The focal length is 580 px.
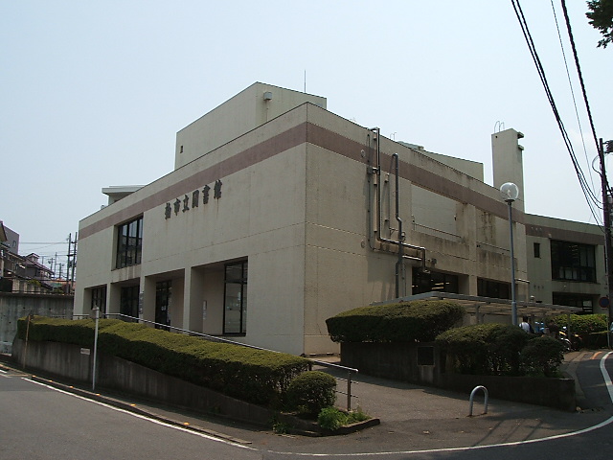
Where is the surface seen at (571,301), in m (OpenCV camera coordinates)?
(18.68, 5.03, 41.03)

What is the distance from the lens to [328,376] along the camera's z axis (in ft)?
38.6

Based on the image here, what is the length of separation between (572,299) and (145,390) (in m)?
34.0

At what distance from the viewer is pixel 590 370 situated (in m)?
19.0

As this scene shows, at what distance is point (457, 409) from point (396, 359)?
3.63 m

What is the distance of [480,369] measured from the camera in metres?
14.6

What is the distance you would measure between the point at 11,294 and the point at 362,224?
30.4 m

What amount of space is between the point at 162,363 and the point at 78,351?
8.16m

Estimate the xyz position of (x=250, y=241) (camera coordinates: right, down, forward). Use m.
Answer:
(-2.17, 0.43, 22.52)

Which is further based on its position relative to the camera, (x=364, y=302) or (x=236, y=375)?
(x=364, y=302)

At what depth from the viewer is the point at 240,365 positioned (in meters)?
12.7

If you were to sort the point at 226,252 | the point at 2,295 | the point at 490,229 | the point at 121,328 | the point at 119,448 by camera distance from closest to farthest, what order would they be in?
the point at 119,448 → the point at 121,328 → the point at 226,252 → the point at 490,229 → the point at 2,295

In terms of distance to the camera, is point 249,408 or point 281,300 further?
point 281,300

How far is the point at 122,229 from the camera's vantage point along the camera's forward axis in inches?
1406

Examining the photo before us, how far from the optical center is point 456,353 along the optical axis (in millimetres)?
14602

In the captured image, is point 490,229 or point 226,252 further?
point 490,229

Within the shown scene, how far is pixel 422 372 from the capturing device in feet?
50.3

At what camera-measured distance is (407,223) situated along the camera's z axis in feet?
77.4

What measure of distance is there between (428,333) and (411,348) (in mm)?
669

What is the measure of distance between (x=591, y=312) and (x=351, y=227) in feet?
92.5

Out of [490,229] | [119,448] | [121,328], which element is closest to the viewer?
[119,448]

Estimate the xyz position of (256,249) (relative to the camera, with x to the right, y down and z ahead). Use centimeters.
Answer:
(-191, 75, 2214)

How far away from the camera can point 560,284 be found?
39469 mm
